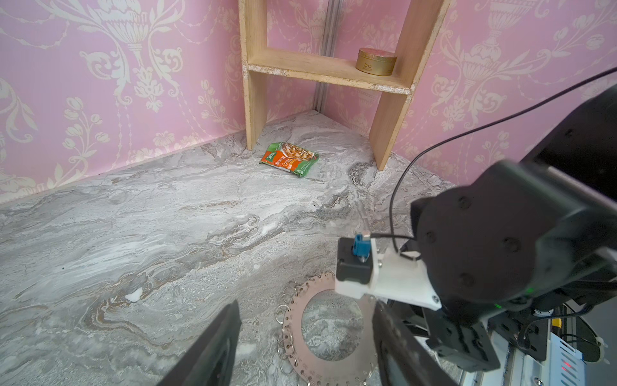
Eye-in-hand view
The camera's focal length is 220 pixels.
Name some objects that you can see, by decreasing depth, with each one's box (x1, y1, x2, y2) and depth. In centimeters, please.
green orange food packet: [260, 142, 319, 177]; 60.0 cm
round gold tin: [356, 48, 397, 76]; 53.5 cm
wooden shelf: [247, 48, 411, 95]; 51.9 cm

